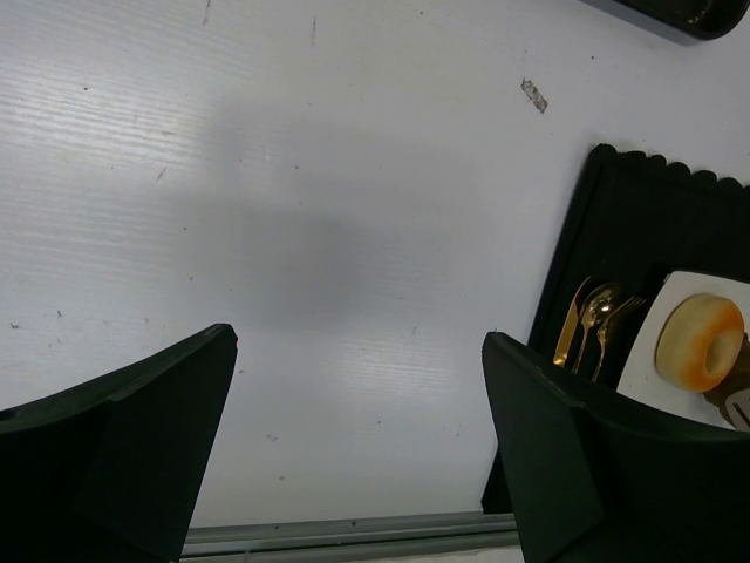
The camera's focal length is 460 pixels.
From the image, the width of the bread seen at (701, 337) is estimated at seventy-three millimetres.
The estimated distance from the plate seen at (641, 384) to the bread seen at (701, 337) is seventy-one millimetres.
